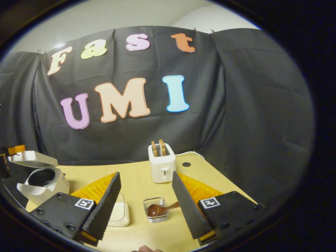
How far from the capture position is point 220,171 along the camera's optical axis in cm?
94.7

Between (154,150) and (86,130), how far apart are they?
1.864 feet

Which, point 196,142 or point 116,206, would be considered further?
point 196,142

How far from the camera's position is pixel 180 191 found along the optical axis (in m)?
0.107

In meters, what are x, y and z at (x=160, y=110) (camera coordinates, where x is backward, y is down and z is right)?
(-0.811, -0.128, -0.050)

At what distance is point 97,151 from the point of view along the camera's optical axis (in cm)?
74.2

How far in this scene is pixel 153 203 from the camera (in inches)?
12.73

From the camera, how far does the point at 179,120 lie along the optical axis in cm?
83.2

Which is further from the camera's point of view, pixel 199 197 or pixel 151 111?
pixel 151 111

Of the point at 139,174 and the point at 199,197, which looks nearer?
the point at 199,197

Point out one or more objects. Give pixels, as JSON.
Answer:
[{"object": "rice cooker", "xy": [44, 181]}, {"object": "chopstick holder", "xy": [151, 218]}]

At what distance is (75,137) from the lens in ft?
2.194

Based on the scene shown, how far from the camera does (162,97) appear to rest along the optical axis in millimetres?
802

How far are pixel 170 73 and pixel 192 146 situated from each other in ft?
2.186

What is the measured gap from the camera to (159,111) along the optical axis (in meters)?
0.810

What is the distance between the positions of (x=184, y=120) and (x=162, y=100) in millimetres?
229

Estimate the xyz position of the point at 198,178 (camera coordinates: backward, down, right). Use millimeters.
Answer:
(-553, 323, 182)

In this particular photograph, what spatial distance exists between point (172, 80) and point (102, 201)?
87.4cm
